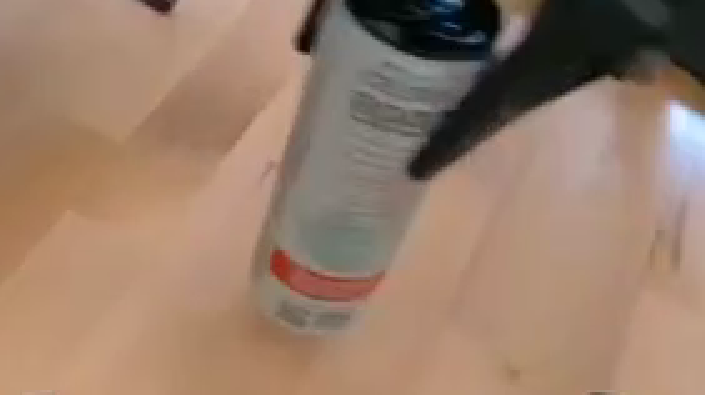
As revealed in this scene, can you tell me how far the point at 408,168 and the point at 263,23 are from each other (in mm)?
249

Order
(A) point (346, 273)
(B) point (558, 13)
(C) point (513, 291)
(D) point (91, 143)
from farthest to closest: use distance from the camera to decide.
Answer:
(C) point (513, 291), (D) point (91, 143), (A) point (346, 273), (B) point (558, 13)

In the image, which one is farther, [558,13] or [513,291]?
[513,291]

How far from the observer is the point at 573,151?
0.528m

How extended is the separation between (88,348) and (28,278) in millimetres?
44

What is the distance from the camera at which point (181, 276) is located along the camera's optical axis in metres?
0.381

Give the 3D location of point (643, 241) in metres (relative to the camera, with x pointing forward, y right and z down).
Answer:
(0.503, 0.168, 0.027)

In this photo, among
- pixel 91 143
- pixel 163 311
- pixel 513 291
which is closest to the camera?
pixel 163 311

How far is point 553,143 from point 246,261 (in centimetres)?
22.5

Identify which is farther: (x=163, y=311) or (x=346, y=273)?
(x=163, y=311)

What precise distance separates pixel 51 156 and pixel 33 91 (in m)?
0.043

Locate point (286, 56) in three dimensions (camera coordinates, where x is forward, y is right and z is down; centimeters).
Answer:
(49.2, -4.1, -8.3)

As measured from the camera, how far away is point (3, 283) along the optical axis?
347 millimetres

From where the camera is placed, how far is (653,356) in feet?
1.487

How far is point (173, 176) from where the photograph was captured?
414 millimetres

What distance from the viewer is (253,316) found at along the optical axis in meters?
0.382

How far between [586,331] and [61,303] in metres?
0.274

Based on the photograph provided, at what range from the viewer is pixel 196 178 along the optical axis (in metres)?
0.418

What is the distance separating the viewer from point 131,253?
14.90 inches

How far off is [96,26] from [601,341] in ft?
1.075

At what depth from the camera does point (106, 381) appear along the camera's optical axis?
0.337 metres

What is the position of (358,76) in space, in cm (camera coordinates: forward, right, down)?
(26.1, 0.1, -3.7)

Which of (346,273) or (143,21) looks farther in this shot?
(143,21)
